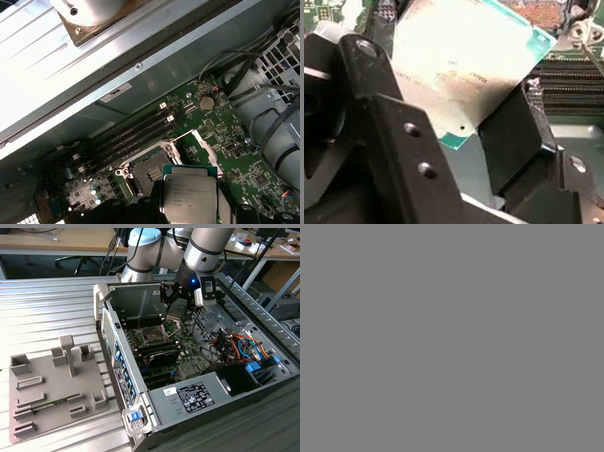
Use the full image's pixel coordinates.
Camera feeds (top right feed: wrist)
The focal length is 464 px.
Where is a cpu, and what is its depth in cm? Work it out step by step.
Location: (467, 49)
Edges: (405, 4), (505, 96)
Apparent span = sqrt((505 - 405)^2 + (96 - 4)^2) = 136 px
Physical span ≈ 4.4 cm
Depth = focal length * physical span / apparent span = 464 * 4.4 / 136 = 15.0 cm
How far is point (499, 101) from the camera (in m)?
0.157
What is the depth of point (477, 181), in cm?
26.2
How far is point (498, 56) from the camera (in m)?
0.149
